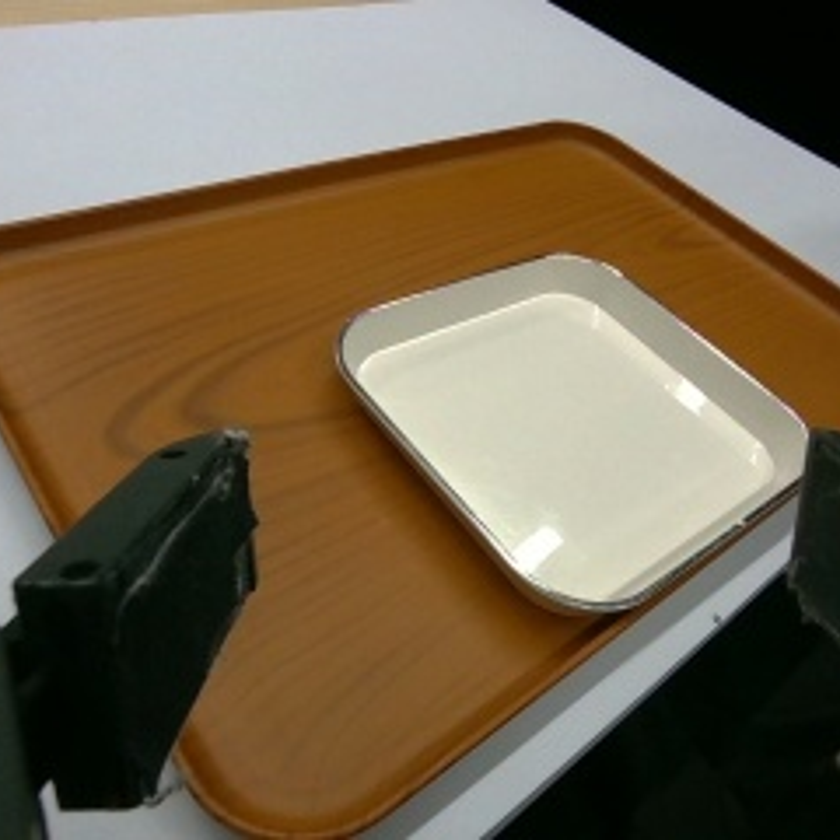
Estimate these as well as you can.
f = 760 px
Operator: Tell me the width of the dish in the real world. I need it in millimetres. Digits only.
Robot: 152
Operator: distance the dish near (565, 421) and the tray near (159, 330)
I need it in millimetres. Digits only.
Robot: 164
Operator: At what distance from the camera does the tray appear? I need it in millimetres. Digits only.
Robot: 296
